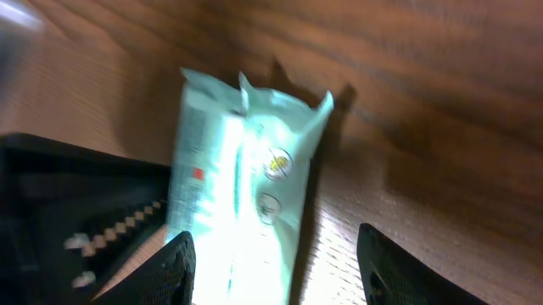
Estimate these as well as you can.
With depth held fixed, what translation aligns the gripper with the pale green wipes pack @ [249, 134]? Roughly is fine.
Left by 8 mm; up by 30 mm

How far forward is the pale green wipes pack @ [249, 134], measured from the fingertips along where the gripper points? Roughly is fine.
Approx. 36 mm

